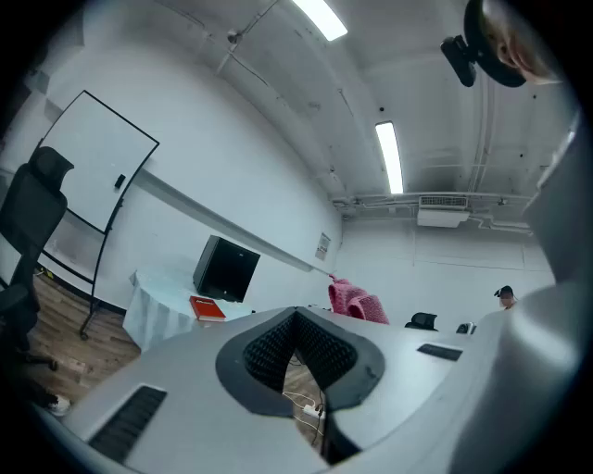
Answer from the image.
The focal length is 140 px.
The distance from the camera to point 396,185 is 1741 mm.
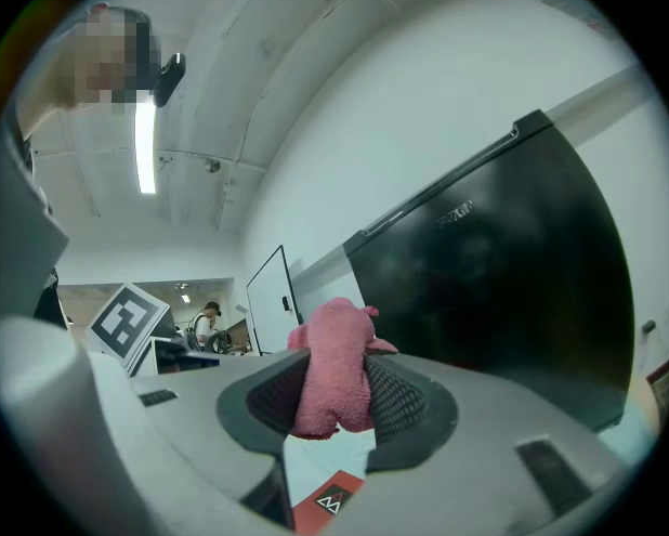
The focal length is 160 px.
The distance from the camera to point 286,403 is 75 mm.
